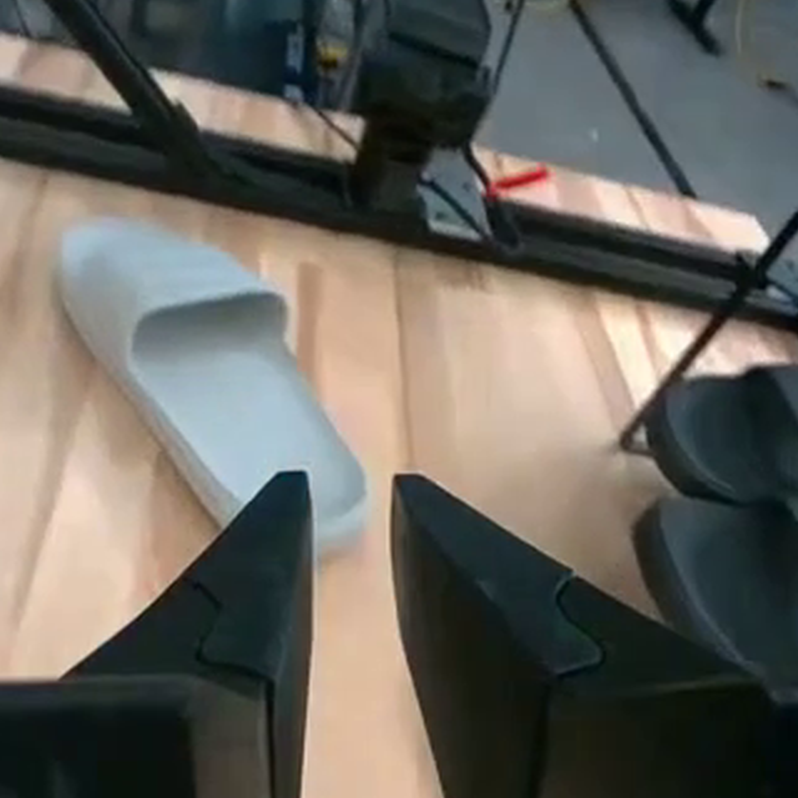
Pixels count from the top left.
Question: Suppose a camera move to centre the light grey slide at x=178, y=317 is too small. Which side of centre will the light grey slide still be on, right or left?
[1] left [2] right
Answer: 1

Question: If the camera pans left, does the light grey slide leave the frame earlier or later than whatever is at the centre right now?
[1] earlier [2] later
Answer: 2

